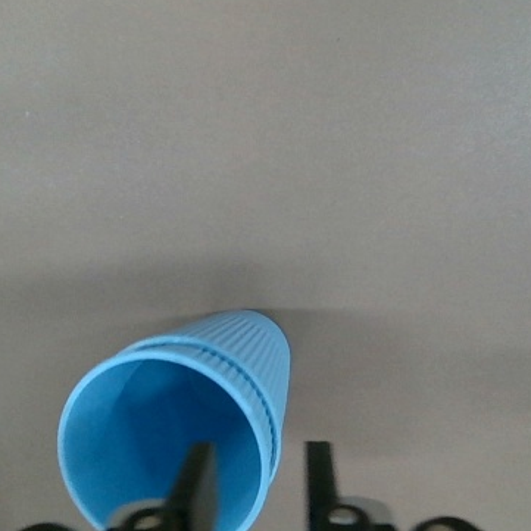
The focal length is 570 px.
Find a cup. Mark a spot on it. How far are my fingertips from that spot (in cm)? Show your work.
Where the fingertips would meet: at (258, 472), depth ~ 16.4 cm
Cup: at (161, 414), depth ~ 29.1 cm
Forward = object depth - fingertip depth = 29.1 - 16.4 = 12.7 cm
Right of the fingertips ~ -5.8 cm
Down from the fingertips ~ 1.6 cm
Distance = sqrt(forward**2 + right**2 + down**2) = sqrt(12.7**2 + (-5.8)**2 + 1.6**2) = 14.1 cm
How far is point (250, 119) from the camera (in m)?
0.313
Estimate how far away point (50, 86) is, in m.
0.321
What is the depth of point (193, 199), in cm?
32.2
